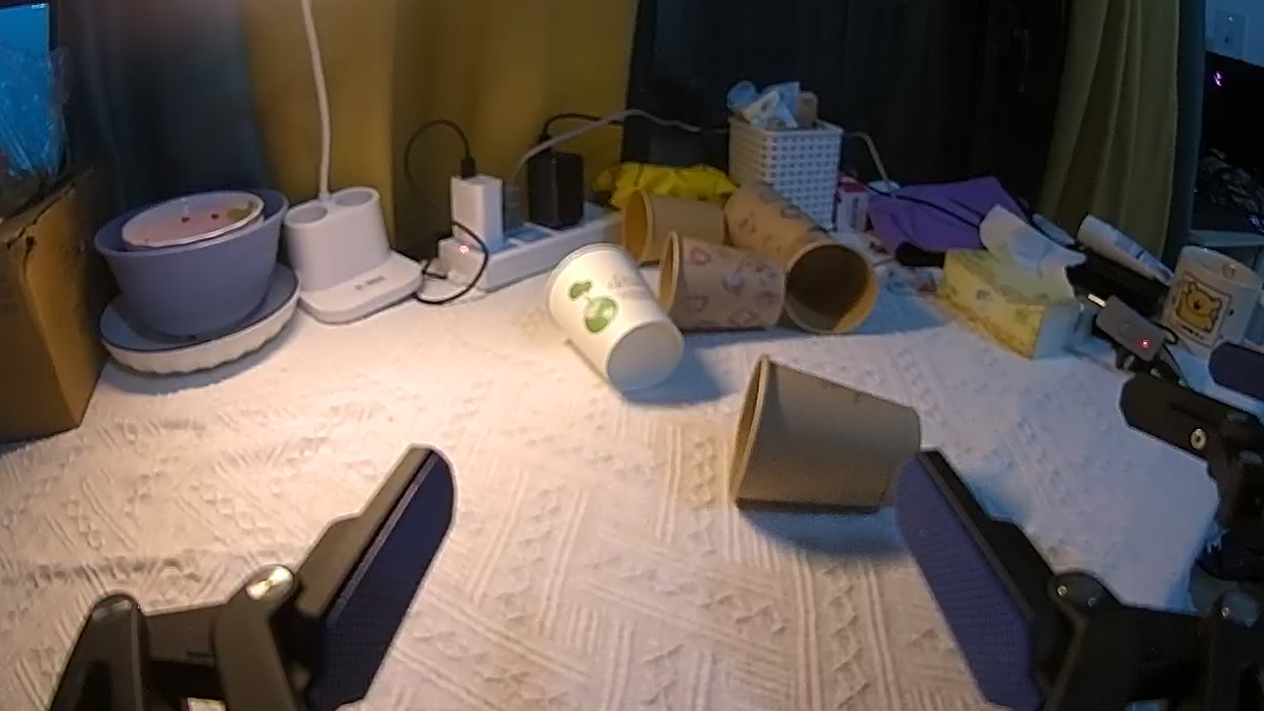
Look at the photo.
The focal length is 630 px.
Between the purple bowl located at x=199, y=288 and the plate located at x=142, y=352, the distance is 0.06m.
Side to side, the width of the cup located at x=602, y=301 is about 0.06m.
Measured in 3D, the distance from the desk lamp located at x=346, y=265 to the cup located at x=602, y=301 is 0.24m.
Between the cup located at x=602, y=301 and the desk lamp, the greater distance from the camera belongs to the desk lamp.
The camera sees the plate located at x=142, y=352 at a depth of 0.31m.
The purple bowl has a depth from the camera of 0.34m.
